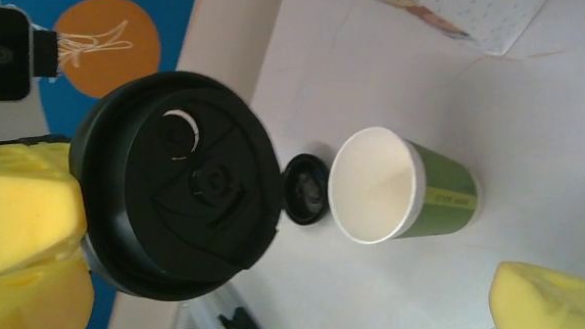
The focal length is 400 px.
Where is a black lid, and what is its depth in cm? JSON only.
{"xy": [176, 168], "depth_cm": 14.3}
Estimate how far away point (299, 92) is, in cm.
59.5
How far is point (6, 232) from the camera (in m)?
0.12
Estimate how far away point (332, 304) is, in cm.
46.0
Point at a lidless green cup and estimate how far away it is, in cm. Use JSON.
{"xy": [393, 188], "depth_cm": 36.7}
